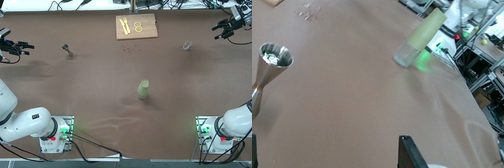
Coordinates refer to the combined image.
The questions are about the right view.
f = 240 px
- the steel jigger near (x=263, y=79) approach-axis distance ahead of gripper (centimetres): 16.8
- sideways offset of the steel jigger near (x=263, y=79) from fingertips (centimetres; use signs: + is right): -9.9
